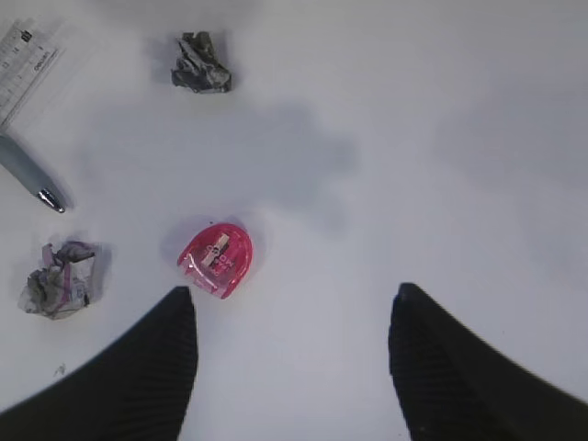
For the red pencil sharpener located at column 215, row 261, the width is 3.5 centimeters.
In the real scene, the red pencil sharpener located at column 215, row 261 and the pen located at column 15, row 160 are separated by 12.9 centimeters, point to point.
